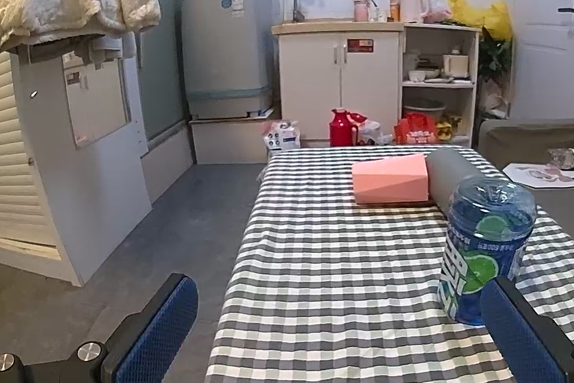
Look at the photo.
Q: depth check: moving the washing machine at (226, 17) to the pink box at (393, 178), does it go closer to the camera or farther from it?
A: closer
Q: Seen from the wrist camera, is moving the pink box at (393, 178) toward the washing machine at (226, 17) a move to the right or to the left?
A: left
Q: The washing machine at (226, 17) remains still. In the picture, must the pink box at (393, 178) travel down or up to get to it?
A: up
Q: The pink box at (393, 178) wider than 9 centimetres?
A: no
